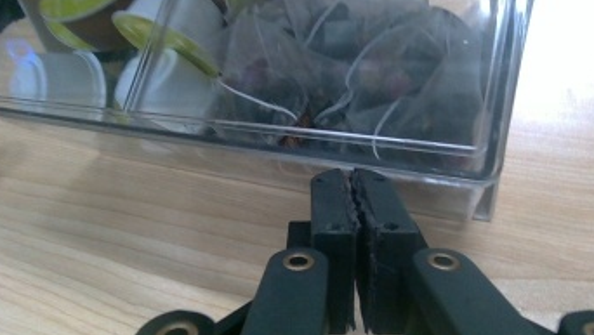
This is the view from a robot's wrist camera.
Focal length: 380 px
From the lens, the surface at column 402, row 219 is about 8.0 centimetres away.
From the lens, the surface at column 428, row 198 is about 16.6 centimetres away.
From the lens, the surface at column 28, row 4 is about 22.4 centimetres away.
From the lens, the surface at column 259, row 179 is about 22.1 centimetres away.
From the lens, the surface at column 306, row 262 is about 7.2 centimetres away.
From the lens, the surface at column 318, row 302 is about 6.0 centimetres away.
